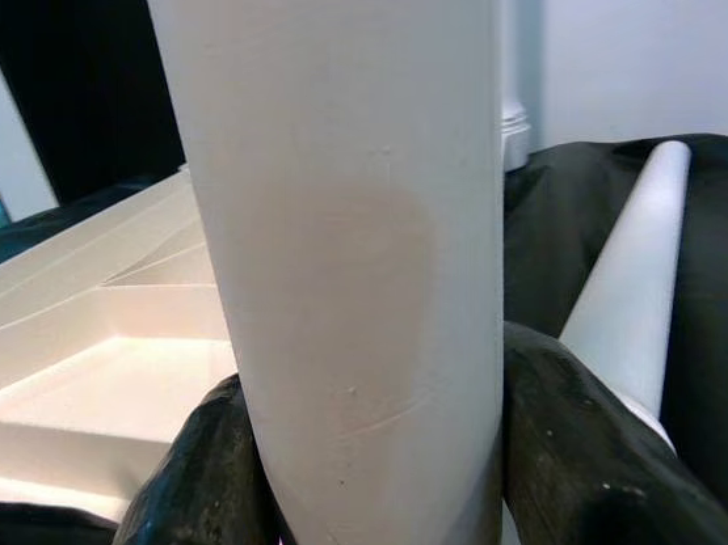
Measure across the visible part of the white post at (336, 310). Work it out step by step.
Real size ≈ 3.3 cm
Endpoints: (225, 317), (500, 301)
Size in the image = √((500 - 225)² + (317 - 301)²) = 275 px
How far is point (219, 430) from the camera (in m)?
0.067
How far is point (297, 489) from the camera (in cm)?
6.7
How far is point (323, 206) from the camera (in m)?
0.057
